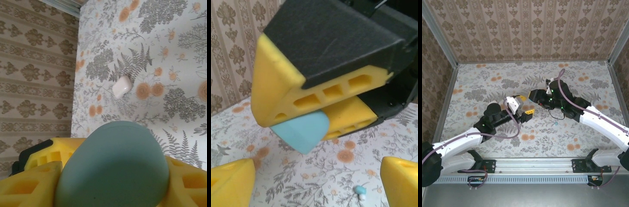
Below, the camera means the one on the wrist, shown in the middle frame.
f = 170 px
(1) What's the camera's distance to the case at 303,133, in m?
Solution: 0.082
(2) When you look at this picture and think about how far things are from the camera, which would you say is nearer, the teal-blue earbud at 360,190 or point 333,170?
Solution: teal-blue earbud at 360,190
(3) Pick the nearer of point 325,56 and point 383,146.
Solution: point 325,56
(4) ok so point 397,118 and point 356,151, which one is further away from the camera in this shot
Solution: point 397,118
(5) Find the distance between point 310,137 and the camera. Use m.
Solution: 0.085
(6) What's the depth of point 364,146 in this frame, in m?
Solution: 0.426
(7) For the log: distance between the case at 303,133 and the teal-blue earbud at 360,190, in m?
Solution: 0.289
(8) Next, the distance between point 383,146 and point 325,56. Use m.
Solution: 0.420
